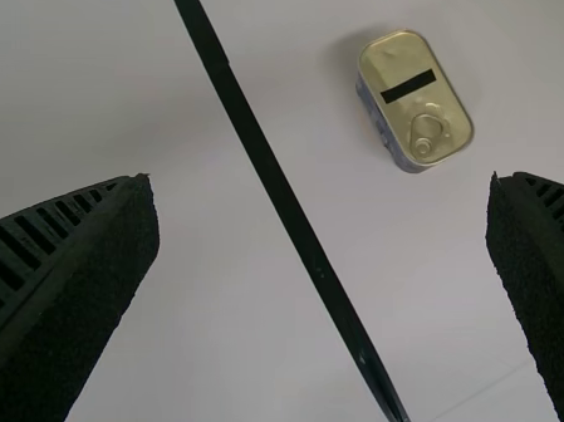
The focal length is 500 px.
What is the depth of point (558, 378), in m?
0.08
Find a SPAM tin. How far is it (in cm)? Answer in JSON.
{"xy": [397, 55], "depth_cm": 36.1}
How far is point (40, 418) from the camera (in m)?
0.07
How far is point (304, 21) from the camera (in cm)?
41.0
